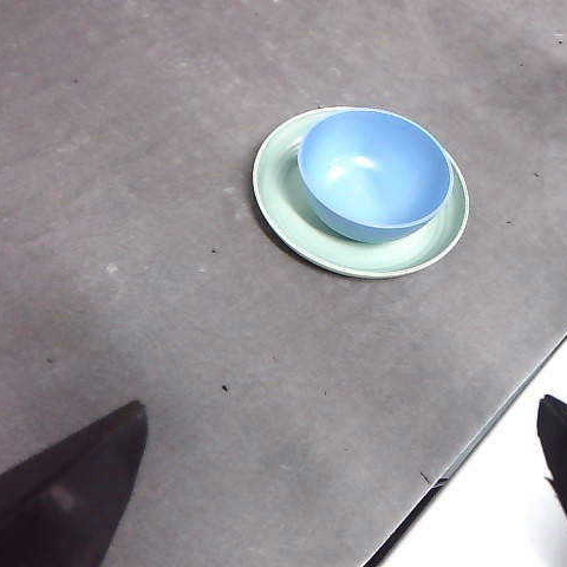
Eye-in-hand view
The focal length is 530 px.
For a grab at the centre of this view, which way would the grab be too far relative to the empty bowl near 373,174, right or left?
Left.

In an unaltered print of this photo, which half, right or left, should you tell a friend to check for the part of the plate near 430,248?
Right.

